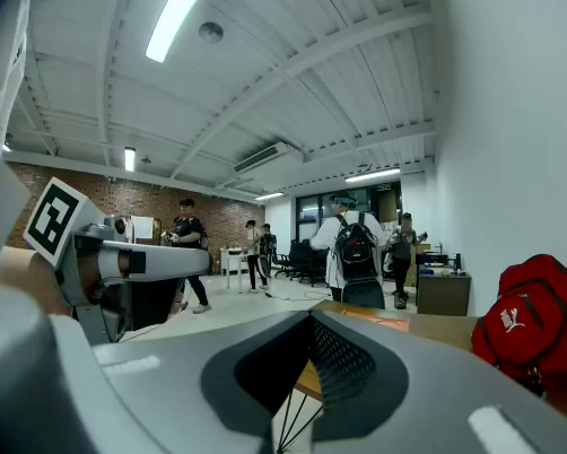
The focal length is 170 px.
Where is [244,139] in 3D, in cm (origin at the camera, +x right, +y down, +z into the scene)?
(-75.7, -161.7, 302.0)

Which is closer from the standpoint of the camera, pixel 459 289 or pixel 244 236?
pixel 459 289

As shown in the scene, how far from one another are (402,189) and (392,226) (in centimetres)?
93.4

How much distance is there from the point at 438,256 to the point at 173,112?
4.442 meters

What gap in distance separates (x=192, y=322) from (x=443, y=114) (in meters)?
4.112

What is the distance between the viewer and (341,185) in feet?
14.404

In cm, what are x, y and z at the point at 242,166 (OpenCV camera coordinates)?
(-87.1, -124.3, 347.0)

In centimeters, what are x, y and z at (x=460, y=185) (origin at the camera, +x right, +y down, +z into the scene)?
(174.0, -43.8, 114.6)

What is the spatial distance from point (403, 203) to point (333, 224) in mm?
3039

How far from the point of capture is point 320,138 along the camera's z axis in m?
2.823

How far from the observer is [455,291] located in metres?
0.959

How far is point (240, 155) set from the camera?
3631mm

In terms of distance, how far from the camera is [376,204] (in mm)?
3918

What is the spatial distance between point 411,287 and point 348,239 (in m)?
2.840

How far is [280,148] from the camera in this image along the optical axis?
276.9 cm

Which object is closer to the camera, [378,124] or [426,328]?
[426,328]

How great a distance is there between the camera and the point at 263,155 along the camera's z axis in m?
2.982

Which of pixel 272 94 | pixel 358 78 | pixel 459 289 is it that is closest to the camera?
pixel 459 289

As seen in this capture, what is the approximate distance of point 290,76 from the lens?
1.421 m

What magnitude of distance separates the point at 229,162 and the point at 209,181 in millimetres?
1595

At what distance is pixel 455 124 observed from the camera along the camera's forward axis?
37.57 inches

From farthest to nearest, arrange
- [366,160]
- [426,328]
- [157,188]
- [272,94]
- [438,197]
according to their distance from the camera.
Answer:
[157,188] > [366,160] > [438,197] > [272,94] > [426,328]

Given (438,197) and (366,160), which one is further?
(366,160)
